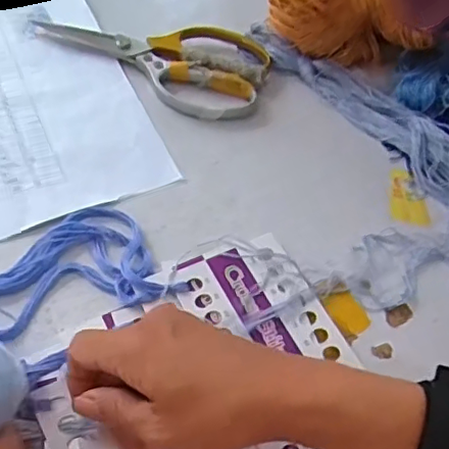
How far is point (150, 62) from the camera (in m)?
0.521
